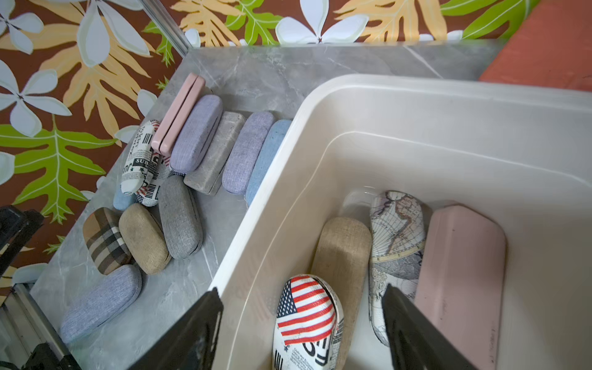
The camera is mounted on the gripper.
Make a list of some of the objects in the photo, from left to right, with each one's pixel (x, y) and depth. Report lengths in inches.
1. pink glasses case: [163, 142], 15.0 in
2. map print glasses case: [398, 230], 9.4 in
3. pink glasses case: [459, 289], 7.7 in
4. white plastic bin: [520, 157], 5.9 in

